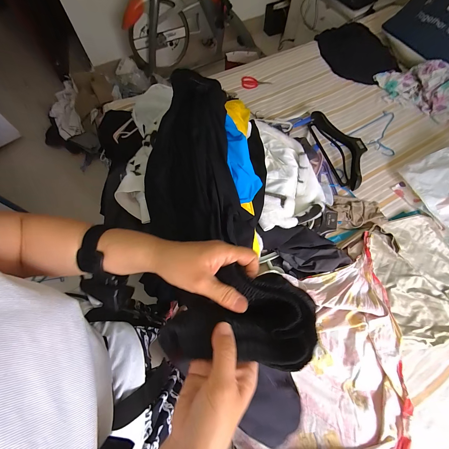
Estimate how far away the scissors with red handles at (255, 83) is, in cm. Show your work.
Edge pixels: (241, 82), (271, 82)
Physical span ≈ 16.4 cm
Span in the image = 271 - 241 = 30 px
Focal length ≈ 230 px
Depth = focal length · physical span / span in the image = 230 · 16.4 / 30 = 125.7 cm
